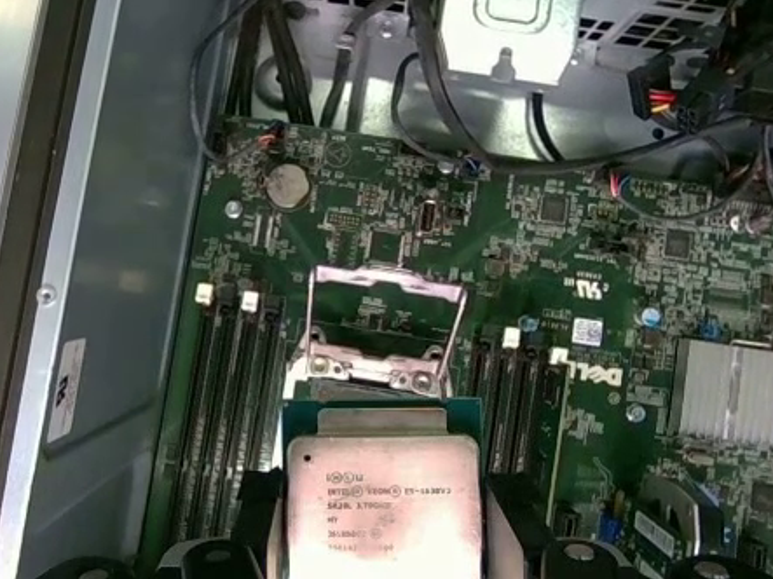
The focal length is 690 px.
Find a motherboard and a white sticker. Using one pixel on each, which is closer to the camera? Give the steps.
Motherboard: at (653, 363), depth ≈ 31.1 cm
White sticker: at (65, 424), depth ≈ 21.3 cm
Compare the depths: 21.3 < 31.1
Closer to the camera: white sticker
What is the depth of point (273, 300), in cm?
31.8
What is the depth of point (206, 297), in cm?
31.8
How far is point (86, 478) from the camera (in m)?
0.239
